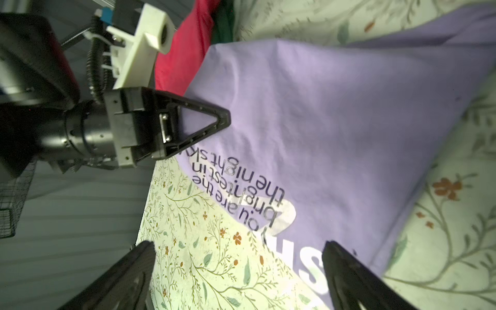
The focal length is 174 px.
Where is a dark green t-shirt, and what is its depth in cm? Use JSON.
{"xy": [224, 24], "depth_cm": 31.3}
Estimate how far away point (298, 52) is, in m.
0.161
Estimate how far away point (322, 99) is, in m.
0.158
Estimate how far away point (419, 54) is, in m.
0.128
